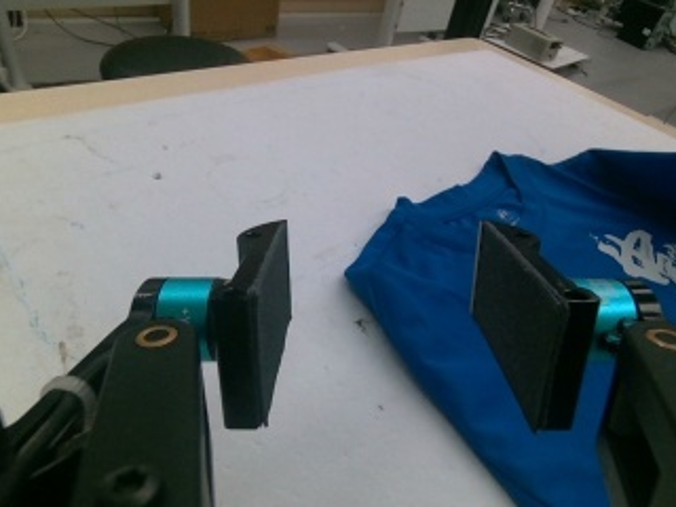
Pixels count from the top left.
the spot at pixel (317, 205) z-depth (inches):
11.4
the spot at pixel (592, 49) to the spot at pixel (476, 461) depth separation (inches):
122.4
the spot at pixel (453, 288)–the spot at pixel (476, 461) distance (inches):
3.6
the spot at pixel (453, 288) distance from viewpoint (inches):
9.8
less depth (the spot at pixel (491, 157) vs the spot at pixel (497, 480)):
spot at pixel (497, 480)
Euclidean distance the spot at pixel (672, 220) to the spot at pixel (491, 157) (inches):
5.9
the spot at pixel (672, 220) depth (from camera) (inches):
13.8
